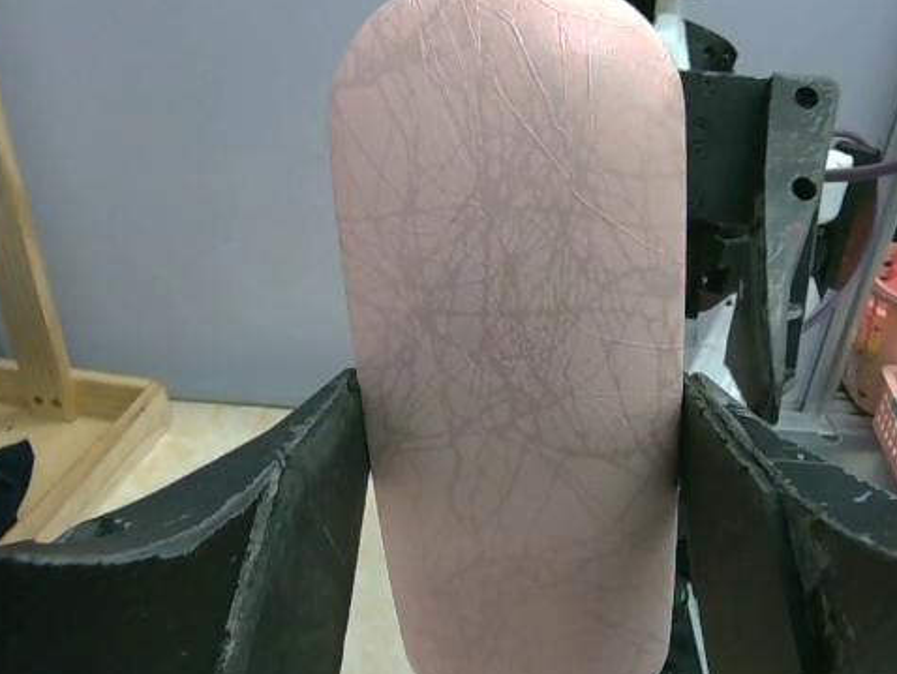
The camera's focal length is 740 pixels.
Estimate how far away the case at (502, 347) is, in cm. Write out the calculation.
Actual size ≈ 5.8 cm
Edge pixels: (355, 347), (682, 347)
Apparent size = 682 - 355 = 327 px
Depth = focal length · actual size / apparent size = 740 · 5.8 / 327 = 13.1 cm
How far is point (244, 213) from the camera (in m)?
0.802
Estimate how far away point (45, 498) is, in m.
0.643
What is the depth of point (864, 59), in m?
0.714
